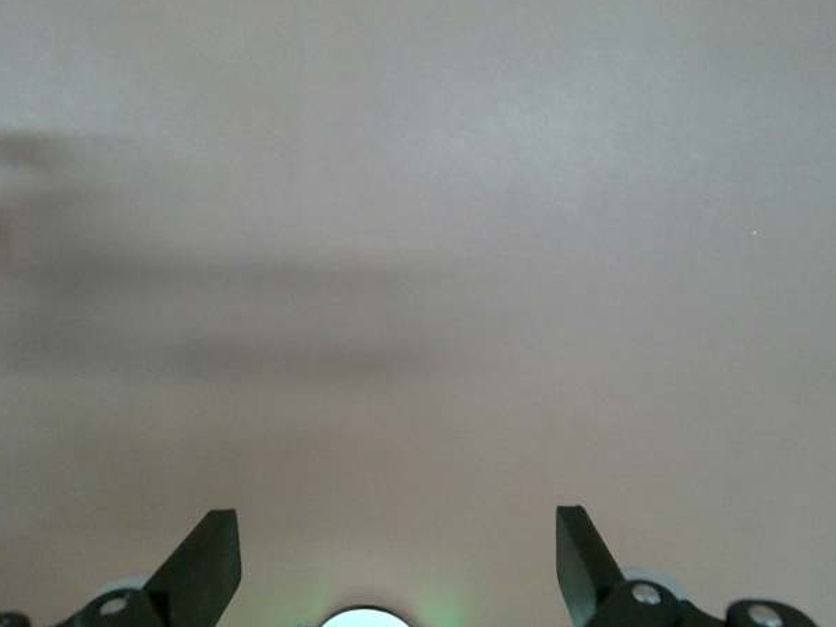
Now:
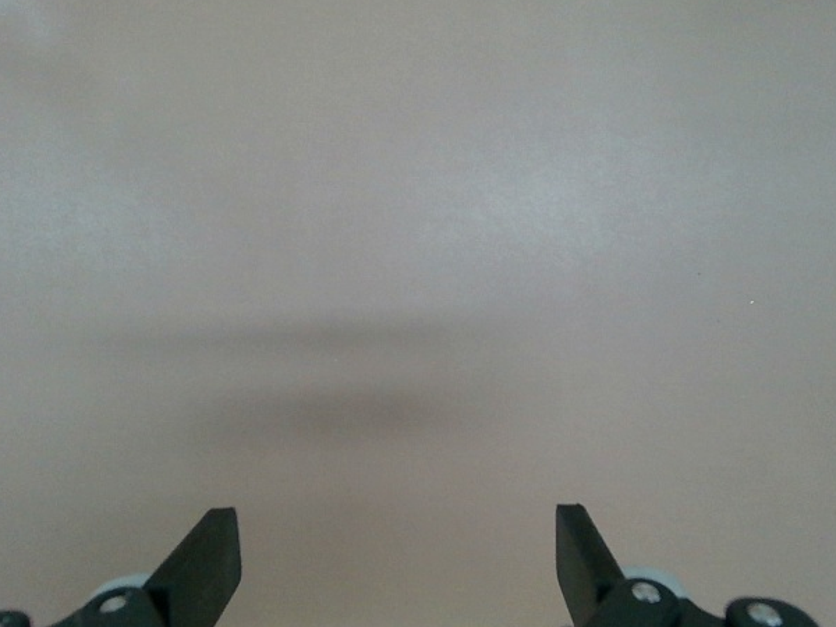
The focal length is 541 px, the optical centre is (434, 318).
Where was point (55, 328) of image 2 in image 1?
[43, 219]
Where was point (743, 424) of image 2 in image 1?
[731, 351]
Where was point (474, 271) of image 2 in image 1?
[483, 184]
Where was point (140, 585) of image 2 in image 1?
on the gripper
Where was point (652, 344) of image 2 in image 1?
[653, 269]
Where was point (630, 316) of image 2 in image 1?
[634, 240]
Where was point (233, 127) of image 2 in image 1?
[237, 11]
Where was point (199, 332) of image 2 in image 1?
[197, 232]
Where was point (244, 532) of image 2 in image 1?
[239, 434]
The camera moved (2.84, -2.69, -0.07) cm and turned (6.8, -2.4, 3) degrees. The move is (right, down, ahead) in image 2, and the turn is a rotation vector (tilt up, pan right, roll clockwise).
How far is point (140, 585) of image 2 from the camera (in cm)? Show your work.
In image 1: it moves with the camera, so can't triangulate
Estimated depth: about 11.3 cm
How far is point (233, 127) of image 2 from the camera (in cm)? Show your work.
In image 1: (237, 11)
Lens distortion: small
Corrected for the turn = (237, 11) rotated by (-6.8, 2.4, -3) degrees = (259, 104)
Parallax in x = 259 - 233 = 26 px
Pixels from centre = 259 - 434 = -175 px
Depth = (focal length * move right - pixels from centre * move ahead) / parallax = (541 * 2.84 - (-175) * (-0.07)) / 26 = (1536.44 - 12.25) / 26 = 1524.19 / 26 = 58.6 cm
